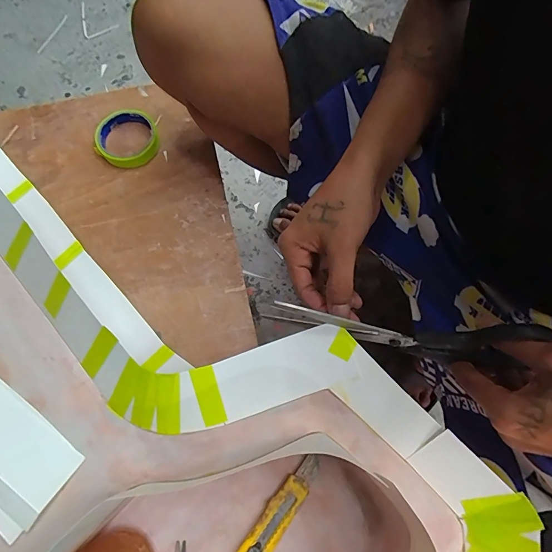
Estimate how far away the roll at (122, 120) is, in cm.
52.5
